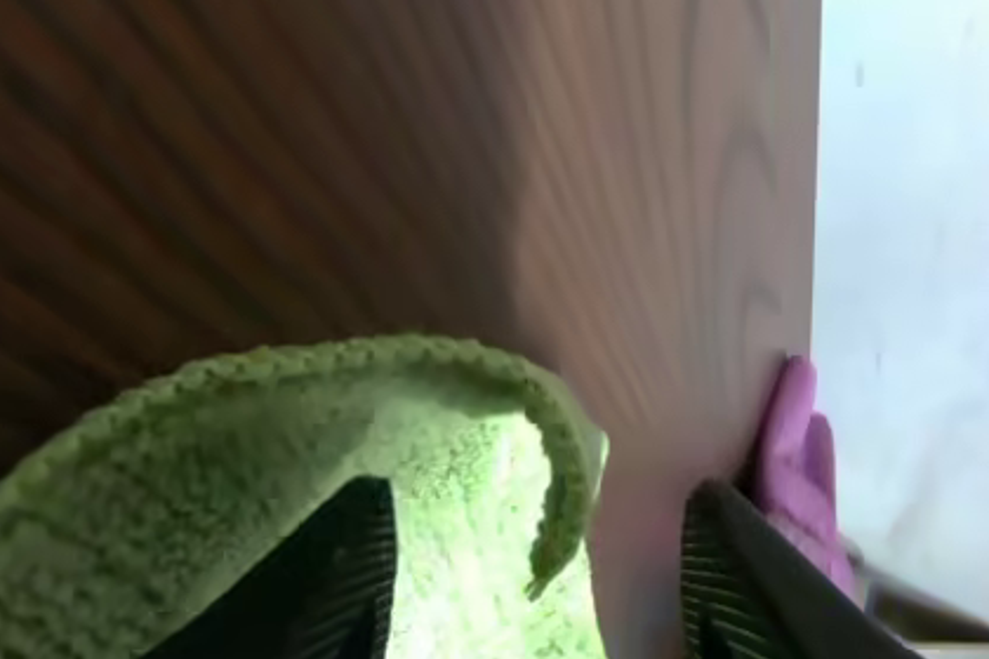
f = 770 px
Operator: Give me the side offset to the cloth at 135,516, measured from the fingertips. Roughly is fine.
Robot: For the cloth at 135,516: 4cm to the left.
